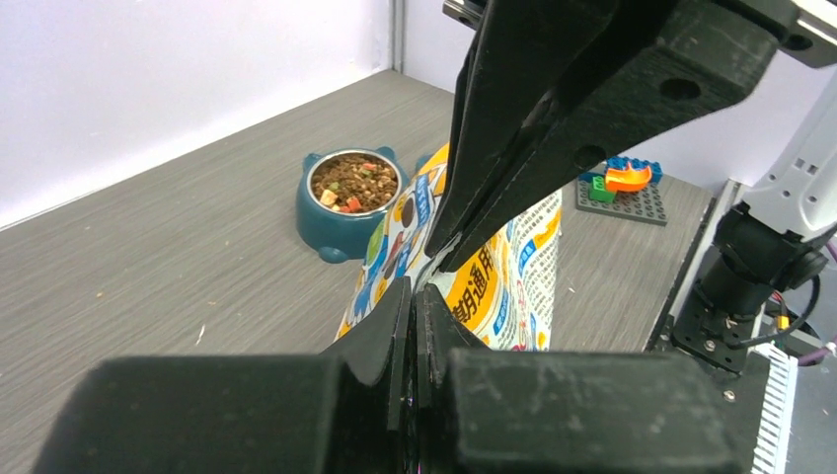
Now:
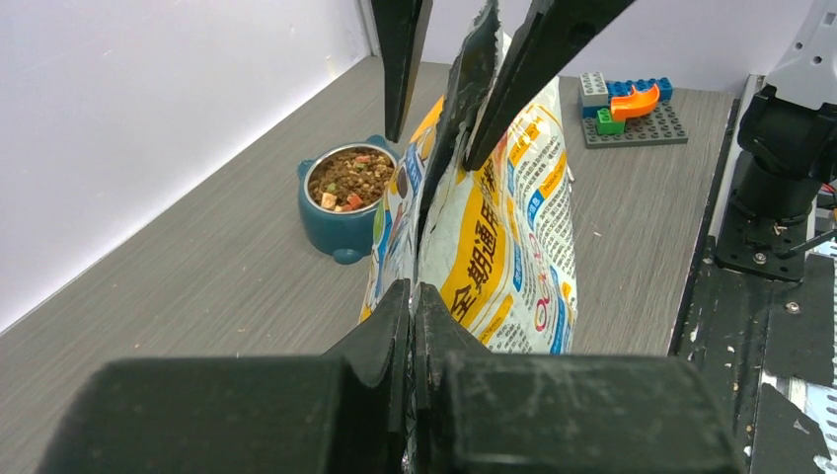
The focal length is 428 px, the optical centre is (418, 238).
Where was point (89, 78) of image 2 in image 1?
[118, 19]
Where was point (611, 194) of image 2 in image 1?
[590, 256]
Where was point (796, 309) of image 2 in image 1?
[732, 398]
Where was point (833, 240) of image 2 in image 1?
[772, 343]
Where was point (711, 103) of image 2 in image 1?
[692, 195]
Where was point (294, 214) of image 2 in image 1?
[288, 202]
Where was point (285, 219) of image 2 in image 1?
[278, 205]
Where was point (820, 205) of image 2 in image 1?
[767, 311]
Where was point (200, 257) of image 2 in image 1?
[184, 221]
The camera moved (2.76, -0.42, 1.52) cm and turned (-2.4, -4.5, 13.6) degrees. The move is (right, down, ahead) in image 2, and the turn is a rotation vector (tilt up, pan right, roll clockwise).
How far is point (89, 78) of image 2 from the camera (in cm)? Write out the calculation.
Same point in image 1: (118, 19)
Lens distortion: small
With the camera's turn undone = (118, 19) rotated by (2.4, 4.5, -13.6) degrees = (118, 80)
Disparity in x = 118 - 89 = 29 px
Pixels from centre = 118 - 418 = -300 px
Depth = (focal length · move right - pixels from centre · move ahead) / disparity = (428 · 2.76 - (-300) · 1.52) / 29 = (1181.28 - (-456)) / 29 = 1637.28 / 29 = 56.5 cm
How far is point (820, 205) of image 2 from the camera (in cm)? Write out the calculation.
Same point in image 1: (767, 311)
Lens distortion: small
With the camera's turn undone = (767, 311) rotated by (2.4, 4.5, -13.6) degrees = (832, 204)
Disparity in x = 832 - 820 = 12 px
Pixels from centre = 832 - 418 = 414 px
Depth = (focal length · move right - pixels from centre · move ahead) / disparity = (428 · 2.76 - 414 · 1.52) / 12 = (1181.28 - 629.28) / 12 = 552 / 12 = 46.0 cm
